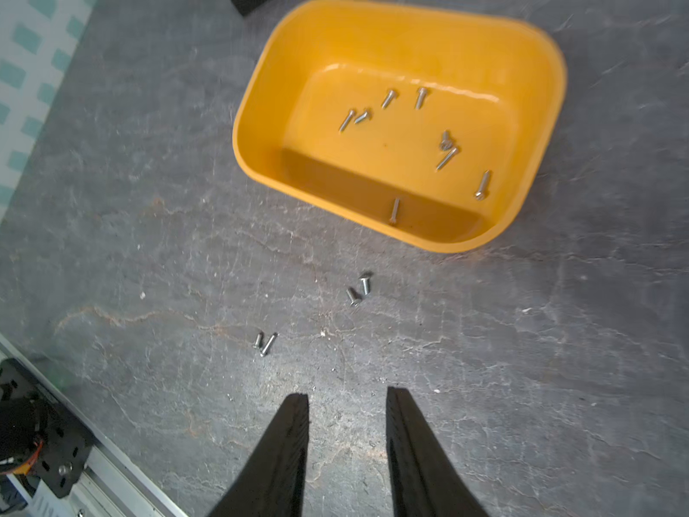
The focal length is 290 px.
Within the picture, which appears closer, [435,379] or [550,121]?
[550,121]

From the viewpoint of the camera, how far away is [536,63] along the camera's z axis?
0.661 ft

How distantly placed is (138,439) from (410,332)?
325 mm

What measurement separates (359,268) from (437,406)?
5.09 inches

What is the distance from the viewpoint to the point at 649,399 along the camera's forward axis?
204 millimetres

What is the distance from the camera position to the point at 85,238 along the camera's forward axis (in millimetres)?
404

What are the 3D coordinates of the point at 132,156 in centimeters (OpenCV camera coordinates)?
(-29.1, -13.2, 39.8)

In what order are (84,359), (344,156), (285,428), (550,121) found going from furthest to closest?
1. (84,359)
2. (344,156)
3. (550,121)
4. (285,428)

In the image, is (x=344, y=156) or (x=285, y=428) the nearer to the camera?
(x=285, y=428)

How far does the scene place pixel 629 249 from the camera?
217mm

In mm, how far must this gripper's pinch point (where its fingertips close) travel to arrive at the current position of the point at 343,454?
201

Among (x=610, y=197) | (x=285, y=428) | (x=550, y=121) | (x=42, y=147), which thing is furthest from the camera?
(x=42, y=147)

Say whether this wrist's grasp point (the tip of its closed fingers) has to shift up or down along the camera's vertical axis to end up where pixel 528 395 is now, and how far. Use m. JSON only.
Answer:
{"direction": "down", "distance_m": 0.051}

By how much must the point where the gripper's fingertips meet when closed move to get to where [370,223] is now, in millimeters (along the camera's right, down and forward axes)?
(18, -73, 118)

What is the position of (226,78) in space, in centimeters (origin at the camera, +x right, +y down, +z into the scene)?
(-15.0, -21.3, 36.3)

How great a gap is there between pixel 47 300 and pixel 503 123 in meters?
0.601

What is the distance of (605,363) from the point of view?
214 mm

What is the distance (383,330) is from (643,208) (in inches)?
8.68

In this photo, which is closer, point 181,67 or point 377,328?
point 377,328

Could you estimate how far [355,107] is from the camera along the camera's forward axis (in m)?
0.298

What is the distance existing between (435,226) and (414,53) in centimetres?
14.7

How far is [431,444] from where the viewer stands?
2.92 inches

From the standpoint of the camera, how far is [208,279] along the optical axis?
0.332m

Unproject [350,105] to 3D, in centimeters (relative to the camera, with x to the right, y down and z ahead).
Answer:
(0.6, -15.0, 30.0)

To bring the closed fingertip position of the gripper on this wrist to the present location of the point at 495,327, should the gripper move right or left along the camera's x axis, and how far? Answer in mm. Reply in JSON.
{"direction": "right", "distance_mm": 123}

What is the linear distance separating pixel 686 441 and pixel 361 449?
0.228m

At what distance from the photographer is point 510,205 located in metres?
0.186
